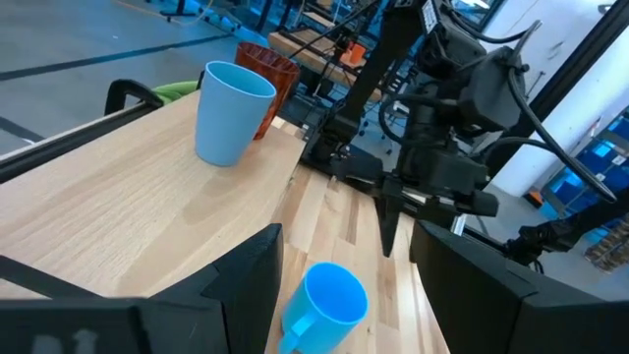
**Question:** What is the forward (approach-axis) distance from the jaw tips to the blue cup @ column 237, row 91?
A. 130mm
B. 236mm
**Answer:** B

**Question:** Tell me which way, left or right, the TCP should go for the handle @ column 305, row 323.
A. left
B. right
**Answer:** A

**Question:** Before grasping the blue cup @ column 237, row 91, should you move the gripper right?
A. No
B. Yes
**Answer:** A

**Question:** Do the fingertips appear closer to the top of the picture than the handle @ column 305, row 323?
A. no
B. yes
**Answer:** B

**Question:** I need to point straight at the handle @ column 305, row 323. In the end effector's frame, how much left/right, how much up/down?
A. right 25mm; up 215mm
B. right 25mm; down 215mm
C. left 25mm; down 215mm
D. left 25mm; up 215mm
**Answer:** C

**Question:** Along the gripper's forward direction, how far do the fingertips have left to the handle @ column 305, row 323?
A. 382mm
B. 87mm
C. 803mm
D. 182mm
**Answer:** D

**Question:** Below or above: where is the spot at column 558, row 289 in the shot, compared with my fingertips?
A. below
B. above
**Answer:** A

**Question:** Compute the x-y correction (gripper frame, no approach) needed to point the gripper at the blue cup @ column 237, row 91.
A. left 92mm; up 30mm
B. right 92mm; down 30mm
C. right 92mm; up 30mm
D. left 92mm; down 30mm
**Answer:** A

